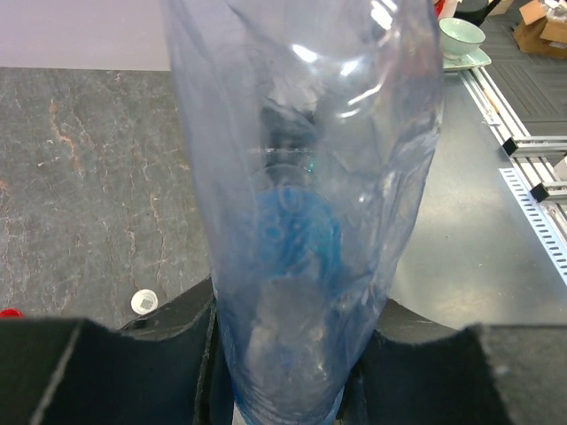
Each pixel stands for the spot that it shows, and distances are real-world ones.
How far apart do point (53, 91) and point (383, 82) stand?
0.719 m

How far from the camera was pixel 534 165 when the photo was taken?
0.681 metres

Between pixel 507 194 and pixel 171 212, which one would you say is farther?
pixel 507 194

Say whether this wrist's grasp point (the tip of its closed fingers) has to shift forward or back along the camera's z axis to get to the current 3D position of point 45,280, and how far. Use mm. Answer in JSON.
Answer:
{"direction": "forward", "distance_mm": 288}

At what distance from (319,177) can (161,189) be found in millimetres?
508

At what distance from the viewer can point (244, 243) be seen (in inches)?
2.68

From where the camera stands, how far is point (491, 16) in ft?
9.132

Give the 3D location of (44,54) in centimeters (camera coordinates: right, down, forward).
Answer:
(-46.5, -30.4, 65.4)

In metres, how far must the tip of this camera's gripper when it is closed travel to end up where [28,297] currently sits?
0.430

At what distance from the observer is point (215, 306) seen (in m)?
0.088

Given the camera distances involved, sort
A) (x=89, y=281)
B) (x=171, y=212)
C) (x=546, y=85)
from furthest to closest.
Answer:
(x=546, y=85) > (x=171, y=212) > (x=89, y=281)

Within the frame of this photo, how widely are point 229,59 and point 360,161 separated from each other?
0.031 m

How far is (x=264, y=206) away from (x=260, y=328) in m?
0.025

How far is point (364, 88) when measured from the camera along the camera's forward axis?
0.066 metres

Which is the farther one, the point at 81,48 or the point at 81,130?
the point at 81,48

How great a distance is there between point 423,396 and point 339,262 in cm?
2.8

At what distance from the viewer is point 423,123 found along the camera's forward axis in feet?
0.228

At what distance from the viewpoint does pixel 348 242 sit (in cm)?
6.9

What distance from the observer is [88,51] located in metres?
0.663

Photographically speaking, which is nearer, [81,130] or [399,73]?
[399,73]

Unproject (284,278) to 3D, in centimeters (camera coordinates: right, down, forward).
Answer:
(-0.1, 1.3, 6.8)

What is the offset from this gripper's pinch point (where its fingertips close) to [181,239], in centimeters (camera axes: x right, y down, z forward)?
(-15.1, 1.8, 34.4)

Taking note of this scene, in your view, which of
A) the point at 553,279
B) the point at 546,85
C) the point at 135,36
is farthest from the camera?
the point at 546,85

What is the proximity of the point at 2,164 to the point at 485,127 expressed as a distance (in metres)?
0.874

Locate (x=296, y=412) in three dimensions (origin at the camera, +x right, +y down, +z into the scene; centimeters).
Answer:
(0.2, 4.5, 7.9)

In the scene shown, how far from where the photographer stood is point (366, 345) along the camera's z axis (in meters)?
0.064

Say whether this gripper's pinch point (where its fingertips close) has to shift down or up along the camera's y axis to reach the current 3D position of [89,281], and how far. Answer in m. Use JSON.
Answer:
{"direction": "down", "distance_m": 0.068}
